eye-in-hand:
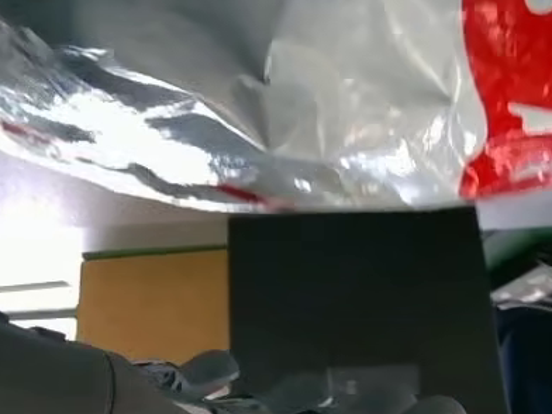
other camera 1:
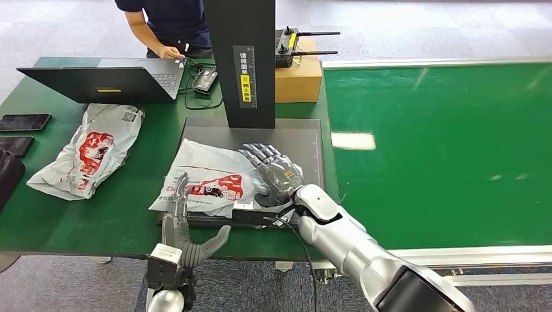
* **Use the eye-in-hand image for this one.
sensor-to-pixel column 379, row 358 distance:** 0.325 metres
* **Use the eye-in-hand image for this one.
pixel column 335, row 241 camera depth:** 0.357 metres
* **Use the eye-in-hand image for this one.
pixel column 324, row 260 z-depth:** 0.353 metres
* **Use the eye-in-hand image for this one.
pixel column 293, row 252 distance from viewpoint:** 0.357 metres
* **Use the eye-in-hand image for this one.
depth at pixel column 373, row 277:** 0.345 metres
